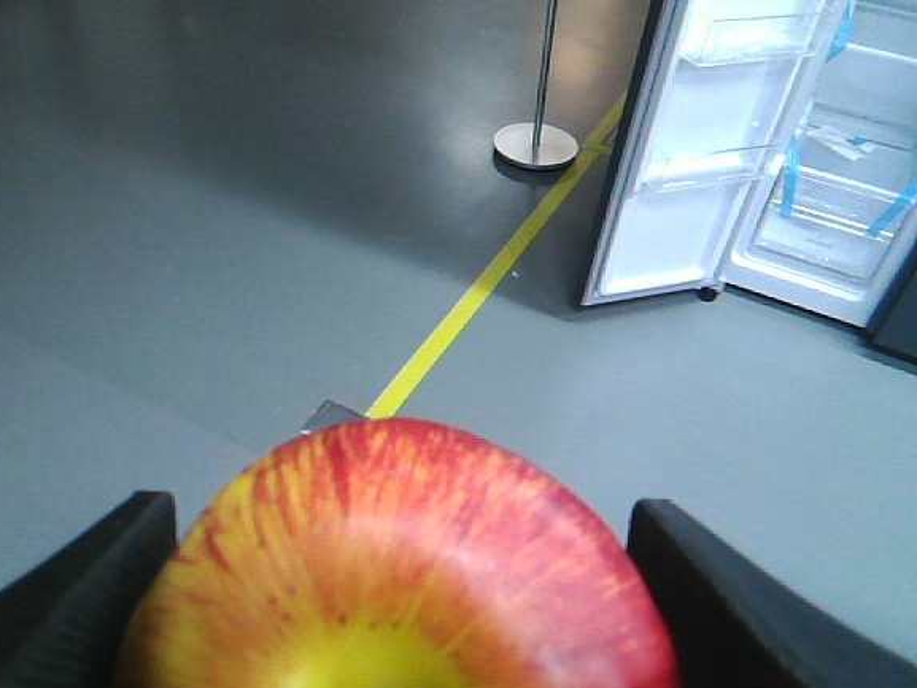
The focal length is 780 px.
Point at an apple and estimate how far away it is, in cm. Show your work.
Location: (393, 595)
Edges: (150, 590), (646, 590)
Size in pixels = 646 - 150 = 496 px
Actual size ≈ 6.1 cm
Distance = focal length · actual size / size in pixels = 780 · 6.1 / 496 = 9.6 cm
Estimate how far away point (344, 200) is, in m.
2.287
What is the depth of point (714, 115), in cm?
159.1
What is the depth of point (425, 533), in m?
0.093
